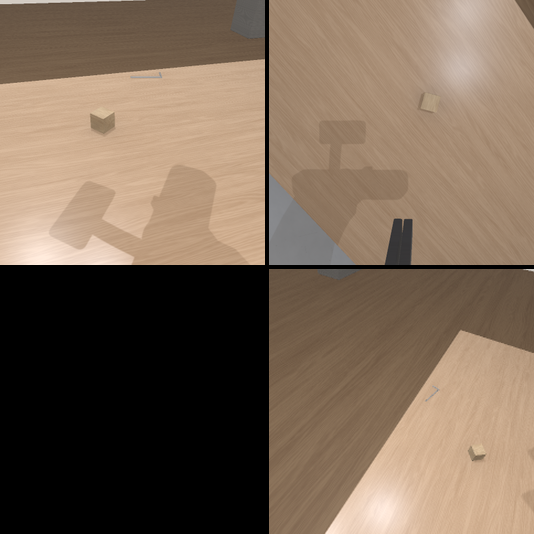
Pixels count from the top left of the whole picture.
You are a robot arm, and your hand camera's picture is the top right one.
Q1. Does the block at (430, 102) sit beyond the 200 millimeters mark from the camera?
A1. Yep

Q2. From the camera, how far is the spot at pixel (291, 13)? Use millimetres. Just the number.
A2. 442

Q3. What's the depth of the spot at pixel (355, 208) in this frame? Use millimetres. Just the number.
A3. 511

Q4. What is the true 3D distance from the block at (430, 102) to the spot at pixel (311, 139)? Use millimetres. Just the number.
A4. 271

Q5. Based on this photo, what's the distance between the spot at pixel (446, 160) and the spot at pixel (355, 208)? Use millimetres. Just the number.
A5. 237

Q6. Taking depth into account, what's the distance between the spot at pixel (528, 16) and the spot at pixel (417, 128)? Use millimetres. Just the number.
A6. 880

